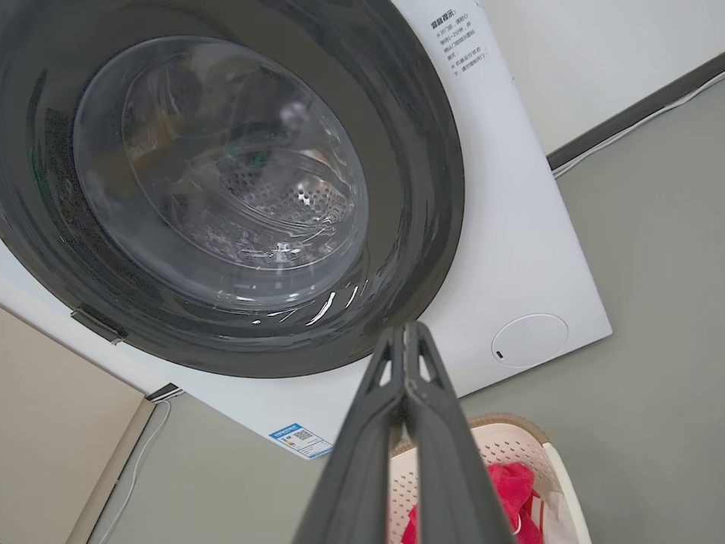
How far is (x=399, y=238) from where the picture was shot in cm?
43.0

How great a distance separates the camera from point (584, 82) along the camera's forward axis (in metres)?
0.955

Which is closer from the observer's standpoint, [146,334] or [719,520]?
[719,520]

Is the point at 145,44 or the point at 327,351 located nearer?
the point at 145,44

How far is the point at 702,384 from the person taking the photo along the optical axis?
409mm

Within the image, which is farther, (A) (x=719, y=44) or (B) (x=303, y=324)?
(A) (x=719, y=44)

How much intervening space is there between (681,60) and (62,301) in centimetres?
141.8

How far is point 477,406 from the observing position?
23.27 inches

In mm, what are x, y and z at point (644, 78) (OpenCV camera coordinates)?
(752, -519, 946)

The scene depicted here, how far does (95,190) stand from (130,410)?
1.259 metres

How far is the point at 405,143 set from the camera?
0.375 meters

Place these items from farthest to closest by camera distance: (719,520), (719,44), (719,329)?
(719,44), (719,329), (719,520)

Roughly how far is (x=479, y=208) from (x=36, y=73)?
43.3cm

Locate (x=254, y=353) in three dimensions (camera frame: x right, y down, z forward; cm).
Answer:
(-14.6, 11.3, 52.0)

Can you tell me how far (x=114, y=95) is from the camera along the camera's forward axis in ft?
1.255

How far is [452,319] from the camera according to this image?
0.510 metres

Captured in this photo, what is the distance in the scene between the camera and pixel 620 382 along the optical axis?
479 millimetres

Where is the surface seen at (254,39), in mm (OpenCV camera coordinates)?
(-89, -194, 335)

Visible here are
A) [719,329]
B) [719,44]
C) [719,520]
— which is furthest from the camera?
[719,44]

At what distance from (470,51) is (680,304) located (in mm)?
479

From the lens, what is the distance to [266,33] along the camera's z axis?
33.2 centimetres

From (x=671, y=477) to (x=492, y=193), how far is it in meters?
0.379

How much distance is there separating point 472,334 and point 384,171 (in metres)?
0.271
